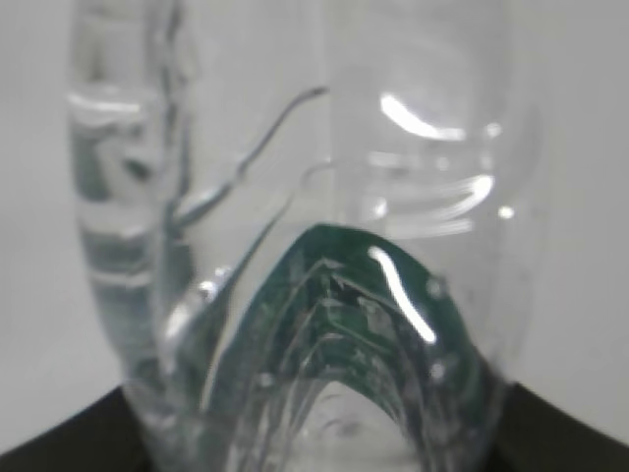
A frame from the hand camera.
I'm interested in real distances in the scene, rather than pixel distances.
distance the spot at (6, 416) and the spot at (72, 306)
Roughly is fine. Answer in a sentence. -> The spot at (6, 416) and the spot at (72, 306) are 62 mm apart.
Estimate the camera's range to the spot at (6, 416). Roughly is fine. Answer in a sentence. -> Measured from the camera, the spot at (6, 416) is 237 mm away.
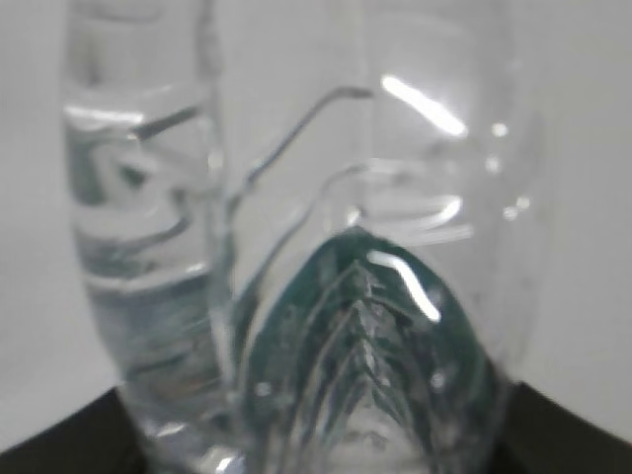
distance the spot at (67, 431) and the spot at (14, 91)
Roughly is fine. Answer in a sentence. -> The spot at (67, 431) and the spot at (14, 91) are 191 mm apart.
Estimate the camera's range to the spot at (17, 283). Roughly is fine. Answer in a sentence. -> Measured from the camera, the spot at (17, 283) is 218 mm away.
